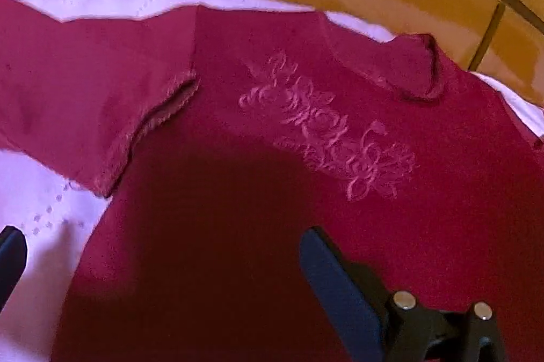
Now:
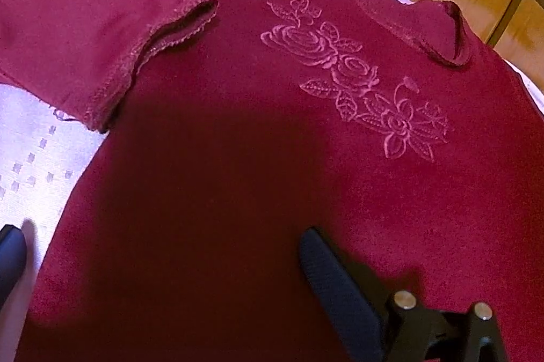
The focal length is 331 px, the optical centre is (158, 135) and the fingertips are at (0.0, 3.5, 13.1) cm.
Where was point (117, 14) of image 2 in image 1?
[114, 95]
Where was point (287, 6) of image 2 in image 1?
[264, 66]
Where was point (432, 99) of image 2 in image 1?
[400, 139]
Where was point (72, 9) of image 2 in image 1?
[77, 92]
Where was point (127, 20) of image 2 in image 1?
[122, 102]
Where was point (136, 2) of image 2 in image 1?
[130, 85]
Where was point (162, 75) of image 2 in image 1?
[153, 146]
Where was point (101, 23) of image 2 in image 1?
[102, 105]
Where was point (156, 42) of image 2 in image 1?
[147, 122]
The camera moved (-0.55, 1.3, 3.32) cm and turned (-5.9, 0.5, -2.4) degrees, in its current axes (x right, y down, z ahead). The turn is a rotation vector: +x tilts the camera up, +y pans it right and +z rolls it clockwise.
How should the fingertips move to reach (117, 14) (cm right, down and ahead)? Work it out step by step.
Match in image 1: (114, 95)
Lens distortion: too large to triangulate
Depth by eye: about 14.0 cm
Right of the camera: about -1.9 cm
Down from the camera: about -5.4 cm
Offset = (right, down, depth) - fingertips = (-1.9, -5.4, 14.0) - (0.0, 3.5, 13.1) = (-1.9, -8.9, 0.9) cm
If I closed now, would that point be between the fingertips? no
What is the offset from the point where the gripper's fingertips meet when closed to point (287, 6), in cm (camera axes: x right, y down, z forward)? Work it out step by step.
Match in image 1: (264, 66)
Lens distortion: too large to triangulate
Depth by eye: about 19.6 cm
Right of the camera: about 8.5 cm
Down from the camera: about -8.5 cm
Offset = (right, down, depth) - fingertips = (8.5, -8.5, 19.6) - (0.0, 3.5, 13.1) = (8.5, -12.0, 6.5) cm
If I closed now, would that point be between the fingertips? no
